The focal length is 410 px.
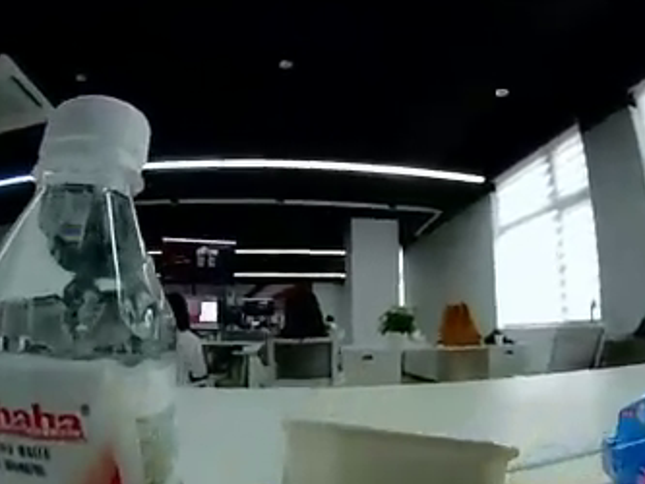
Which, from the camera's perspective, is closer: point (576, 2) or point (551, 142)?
point (576, 2)

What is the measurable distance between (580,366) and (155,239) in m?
5.59

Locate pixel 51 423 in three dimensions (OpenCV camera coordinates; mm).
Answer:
(-55, 31, 61)

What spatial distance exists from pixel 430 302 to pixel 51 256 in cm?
605.4

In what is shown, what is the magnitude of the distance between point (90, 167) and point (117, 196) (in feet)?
0.04

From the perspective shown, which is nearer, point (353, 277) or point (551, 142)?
point (551, 142)

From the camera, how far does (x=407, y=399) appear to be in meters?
0.68

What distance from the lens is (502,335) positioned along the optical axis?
3.36 meters

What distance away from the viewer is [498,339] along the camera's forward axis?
3.32 meters

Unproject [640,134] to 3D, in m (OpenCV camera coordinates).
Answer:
(2.303, -0.927, 2.344)

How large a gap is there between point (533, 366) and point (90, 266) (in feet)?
11.84

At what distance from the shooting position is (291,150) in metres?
4.34

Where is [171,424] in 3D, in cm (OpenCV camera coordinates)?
(-3.8, 4.2, 8.9)

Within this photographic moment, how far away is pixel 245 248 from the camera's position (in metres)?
5.95

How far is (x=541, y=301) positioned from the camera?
12.010 feet

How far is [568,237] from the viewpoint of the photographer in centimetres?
330.9

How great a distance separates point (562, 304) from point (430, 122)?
2129mm

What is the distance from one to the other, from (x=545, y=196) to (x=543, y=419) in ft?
12.73

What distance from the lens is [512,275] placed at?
14.028 feet

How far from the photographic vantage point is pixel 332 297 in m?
5.83

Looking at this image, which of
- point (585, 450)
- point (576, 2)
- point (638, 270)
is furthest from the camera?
point (638, 270)

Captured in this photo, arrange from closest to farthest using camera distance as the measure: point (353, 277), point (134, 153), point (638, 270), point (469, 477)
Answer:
point (469, 477)
point (134, 153)
point (638, 270)
point (353, 277)

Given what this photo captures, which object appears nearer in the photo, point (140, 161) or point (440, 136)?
point (140, 161)
